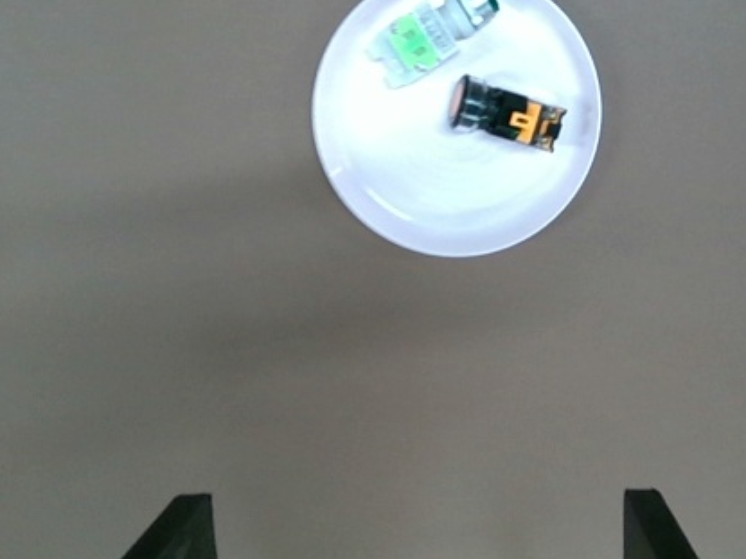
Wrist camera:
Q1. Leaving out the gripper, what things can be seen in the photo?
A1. a white plate and two switch-like parts

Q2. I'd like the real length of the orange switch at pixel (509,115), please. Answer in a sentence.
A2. The length of the orange switch at pixel (509,115) is about 6.8 centimeters.

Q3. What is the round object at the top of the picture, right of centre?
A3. a white plate

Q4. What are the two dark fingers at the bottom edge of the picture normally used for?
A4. gripping and picking up objects

